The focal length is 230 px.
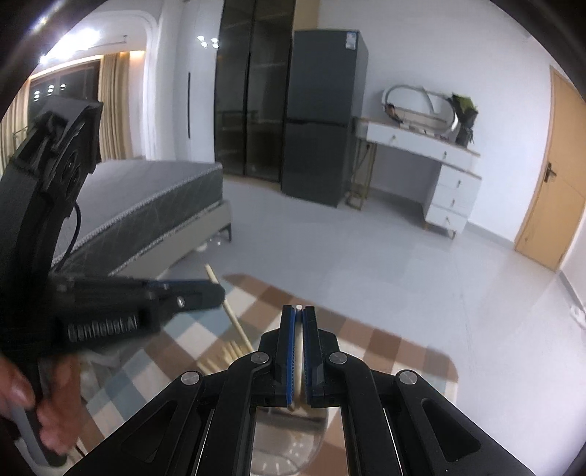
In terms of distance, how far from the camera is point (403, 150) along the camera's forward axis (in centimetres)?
173.0

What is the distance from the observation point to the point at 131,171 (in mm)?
1032

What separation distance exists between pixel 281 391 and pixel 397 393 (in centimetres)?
4.0

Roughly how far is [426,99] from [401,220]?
1111 millimetres

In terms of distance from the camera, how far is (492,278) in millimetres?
1177

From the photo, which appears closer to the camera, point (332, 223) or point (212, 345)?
point (212, 345)

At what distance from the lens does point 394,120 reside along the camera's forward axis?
159.3cm

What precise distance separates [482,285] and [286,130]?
1.782 meters

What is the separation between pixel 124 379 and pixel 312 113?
1719 millimetres

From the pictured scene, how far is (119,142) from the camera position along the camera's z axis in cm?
272.8

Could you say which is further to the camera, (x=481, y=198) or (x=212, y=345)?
(x=481, y=198)

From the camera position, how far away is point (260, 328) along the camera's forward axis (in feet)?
1.388

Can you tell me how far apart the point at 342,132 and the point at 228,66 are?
1.276m

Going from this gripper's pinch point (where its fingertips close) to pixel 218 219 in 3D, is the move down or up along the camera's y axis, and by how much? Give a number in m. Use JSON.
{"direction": "up", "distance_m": 0.215}

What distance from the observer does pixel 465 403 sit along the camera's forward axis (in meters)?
0.539

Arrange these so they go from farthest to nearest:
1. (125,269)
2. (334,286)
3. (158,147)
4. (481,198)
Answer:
(158,147)
(481,198)
(334,286)
(125,269)

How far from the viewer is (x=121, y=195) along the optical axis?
72.0 cm

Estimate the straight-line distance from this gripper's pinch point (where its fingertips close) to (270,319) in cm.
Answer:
33.2

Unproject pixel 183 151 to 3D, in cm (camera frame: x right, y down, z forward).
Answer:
(-133.3, -119.0, 216.2)

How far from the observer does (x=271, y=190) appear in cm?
194.9

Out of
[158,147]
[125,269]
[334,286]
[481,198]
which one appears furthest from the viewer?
[158,147]

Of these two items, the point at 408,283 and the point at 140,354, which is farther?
the point at 408,283

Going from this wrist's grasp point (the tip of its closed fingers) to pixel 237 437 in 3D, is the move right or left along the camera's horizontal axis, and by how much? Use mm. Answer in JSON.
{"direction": "left", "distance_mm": 17}

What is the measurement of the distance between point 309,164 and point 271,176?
459mm

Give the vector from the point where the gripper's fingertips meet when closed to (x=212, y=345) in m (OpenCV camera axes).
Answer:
(-0.163, 0.135, 0.248)

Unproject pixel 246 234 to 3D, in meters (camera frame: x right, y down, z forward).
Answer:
(-0.319, -0.119, 1.340)

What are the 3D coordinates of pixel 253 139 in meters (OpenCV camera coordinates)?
(-0.405, -1.019, 1.790)
